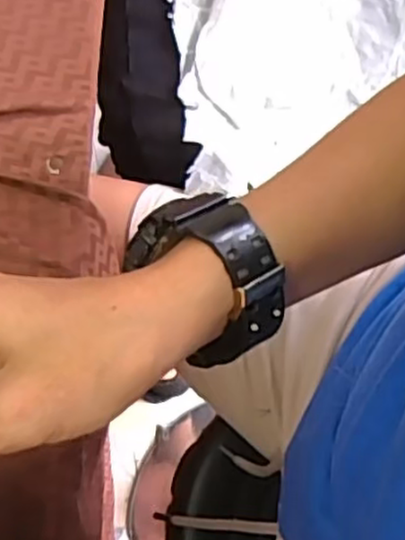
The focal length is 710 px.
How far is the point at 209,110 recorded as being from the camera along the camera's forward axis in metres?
0.626

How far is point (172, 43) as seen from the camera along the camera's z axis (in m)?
0.666

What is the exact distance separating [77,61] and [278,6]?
0.251 m

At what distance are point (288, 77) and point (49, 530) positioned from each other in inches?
16.87

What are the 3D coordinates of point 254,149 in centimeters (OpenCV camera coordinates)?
(4.3, -10.3, 61.1)

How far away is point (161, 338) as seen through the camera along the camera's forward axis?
24.7 cm

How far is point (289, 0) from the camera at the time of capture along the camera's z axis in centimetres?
66.5

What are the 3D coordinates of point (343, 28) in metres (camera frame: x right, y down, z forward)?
(0.128, -0.222, 0.665)

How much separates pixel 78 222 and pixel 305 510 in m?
0.226

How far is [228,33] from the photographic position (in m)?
0.644

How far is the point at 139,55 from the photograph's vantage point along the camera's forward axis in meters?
0.666

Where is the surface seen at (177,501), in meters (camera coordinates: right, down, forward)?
(-0.021, 0.186, 0.568)

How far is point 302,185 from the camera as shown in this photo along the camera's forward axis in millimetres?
305

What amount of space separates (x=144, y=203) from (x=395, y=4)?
0.306 m

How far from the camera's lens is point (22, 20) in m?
0.497

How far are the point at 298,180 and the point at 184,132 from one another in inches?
12.69

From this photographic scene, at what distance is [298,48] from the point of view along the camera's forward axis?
0.648 metres
